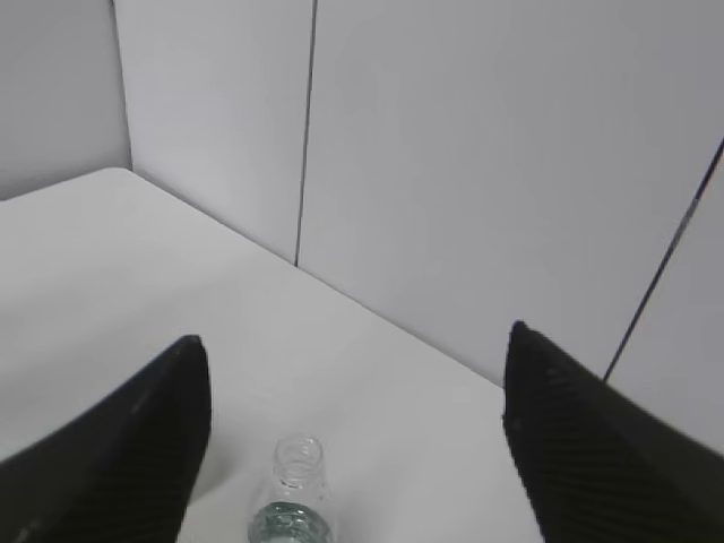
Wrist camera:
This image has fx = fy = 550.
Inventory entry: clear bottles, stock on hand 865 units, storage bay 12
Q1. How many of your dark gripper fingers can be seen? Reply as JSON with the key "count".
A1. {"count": 2}

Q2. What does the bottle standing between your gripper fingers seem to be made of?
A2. Clear plastic or glass

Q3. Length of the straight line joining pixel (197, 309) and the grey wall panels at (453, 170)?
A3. 36.1 cm

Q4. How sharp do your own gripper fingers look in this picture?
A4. The dark gripper fingers look blurry and out of focus.

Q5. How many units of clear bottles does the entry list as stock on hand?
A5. The entry lists 865 units of clear bottles on hand.

